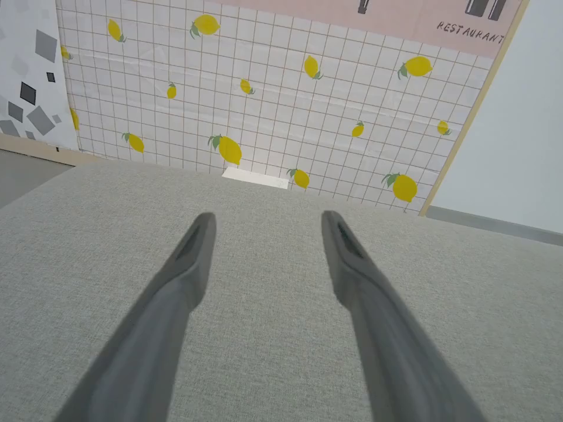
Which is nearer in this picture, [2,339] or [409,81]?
[2,339]

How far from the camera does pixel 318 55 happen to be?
782mm

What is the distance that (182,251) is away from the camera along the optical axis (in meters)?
0.088

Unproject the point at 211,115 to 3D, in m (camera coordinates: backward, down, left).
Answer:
(-0.891, -0.309, 0.225)

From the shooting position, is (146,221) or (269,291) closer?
(269,291)

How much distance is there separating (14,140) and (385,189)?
1404mm

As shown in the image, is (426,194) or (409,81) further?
(426,194)

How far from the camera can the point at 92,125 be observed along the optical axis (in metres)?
0.940

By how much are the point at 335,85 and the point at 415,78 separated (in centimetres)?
21.6

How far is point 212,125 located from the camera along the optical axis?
2.977ft

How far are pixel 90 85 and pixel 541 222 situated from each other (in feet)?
5.800

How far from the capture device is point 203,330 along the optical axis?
0.220 m

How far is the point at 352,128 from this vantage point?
0.881m

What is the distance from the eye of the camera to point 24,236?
0.270 m

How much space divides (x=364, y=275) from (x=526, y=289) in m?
0.380

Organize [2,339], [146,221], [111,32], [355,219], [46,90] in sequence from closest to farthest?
[2,339]
[146,221]
[355,219]
[111,32]
[46,90]

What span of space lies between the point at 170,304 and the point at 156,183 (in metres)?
0.367

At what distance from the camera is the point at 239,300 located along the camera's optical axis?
0.821 feet

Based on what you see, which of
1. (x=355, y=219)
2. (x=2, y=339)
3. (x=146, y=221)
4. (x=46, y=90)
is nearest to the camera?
(x=2, y=339)

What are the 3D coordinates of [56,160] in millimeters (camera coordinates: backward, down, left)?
(-1032, -199, 883)

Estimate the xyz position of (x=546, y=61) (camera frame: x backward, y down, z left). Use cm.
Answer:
(-90.1, -46.9, -83.5)

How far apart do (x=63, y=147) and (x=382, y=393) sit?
1293mm

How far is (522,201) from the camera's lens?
3.803 feet
